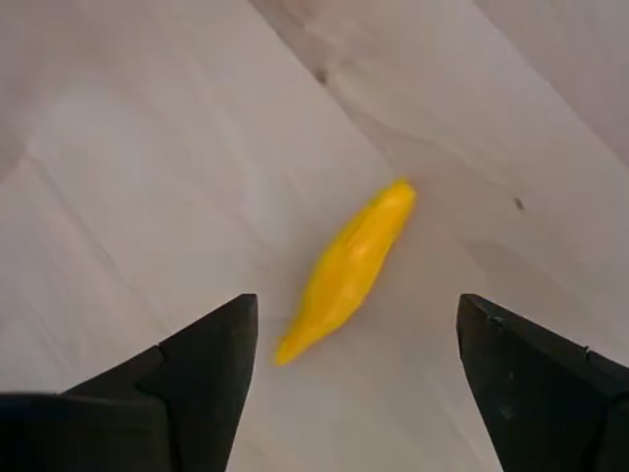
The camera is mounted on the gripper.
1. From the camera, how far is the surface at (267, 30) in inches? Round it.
Close to 5 inches.
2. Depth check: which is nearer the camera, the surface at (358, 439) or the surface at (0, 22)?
Looks like the surface at (358, 439).
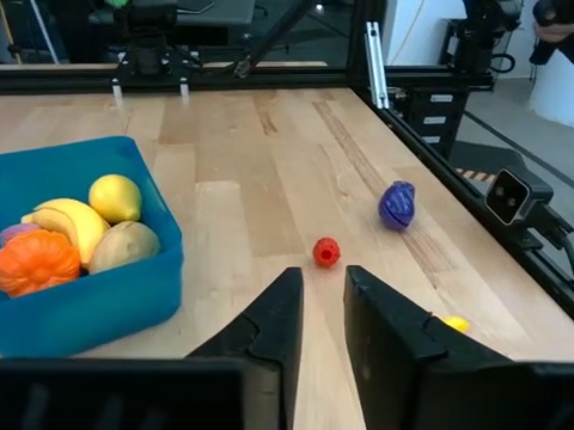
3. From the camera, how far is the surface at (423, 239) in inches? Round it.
Close to 14 inches.
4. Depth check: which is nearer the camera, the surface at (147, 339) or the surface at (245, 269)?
Looks like the surface at (147, 339).
